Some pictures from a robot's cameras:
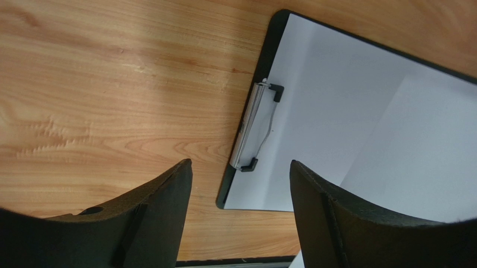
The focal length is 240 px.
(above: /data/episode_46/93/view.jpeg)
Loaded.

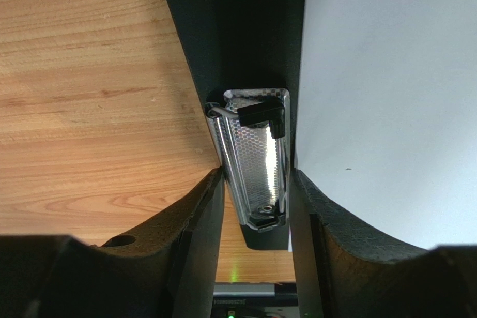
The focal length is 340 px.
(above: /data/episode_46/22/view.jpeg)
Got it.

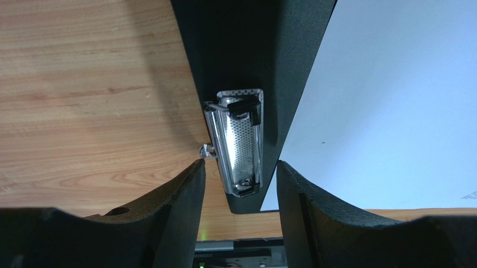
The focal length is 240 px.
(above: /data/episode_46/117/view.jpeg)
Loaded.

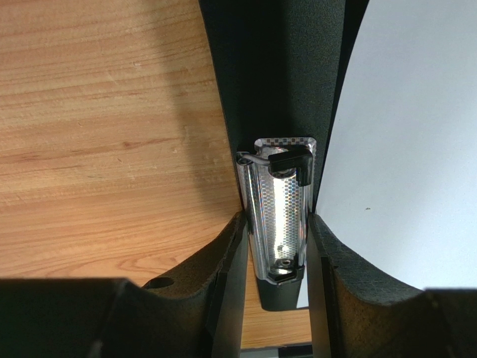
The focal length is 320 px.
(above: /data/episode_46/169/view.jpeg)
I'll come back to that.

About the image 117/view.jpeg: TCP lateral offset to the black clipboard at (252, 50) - 0.5 centimeters right
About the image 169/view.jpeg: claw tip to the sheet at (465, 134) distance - 8.6 centimeters
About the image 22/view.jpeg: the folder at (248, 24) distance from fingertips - 7.5 centimeters
